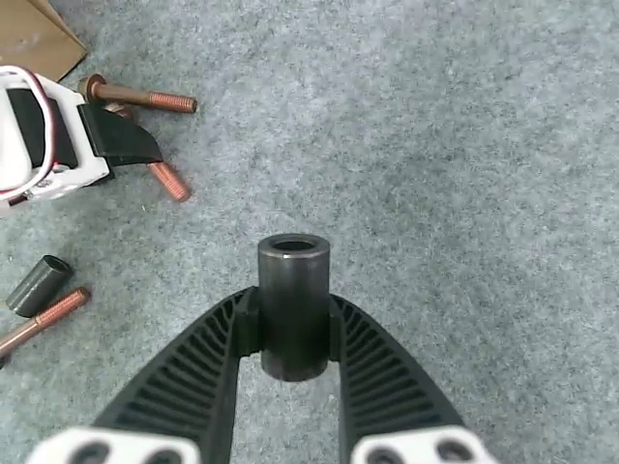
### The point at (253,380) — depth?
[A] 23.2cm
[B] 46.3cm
A

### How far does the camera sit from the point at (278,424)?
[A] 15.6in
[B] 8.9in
B

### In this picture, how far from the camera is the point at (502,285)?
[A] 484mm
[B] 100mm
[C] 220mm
C

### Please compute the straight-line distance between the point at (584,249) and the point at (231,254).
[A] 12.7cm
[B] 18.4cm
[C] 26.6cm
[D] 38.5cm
B

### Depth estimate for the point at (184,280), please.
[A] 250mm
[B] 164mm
A

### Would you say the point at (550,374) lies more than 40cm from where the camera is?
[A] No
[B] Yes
A

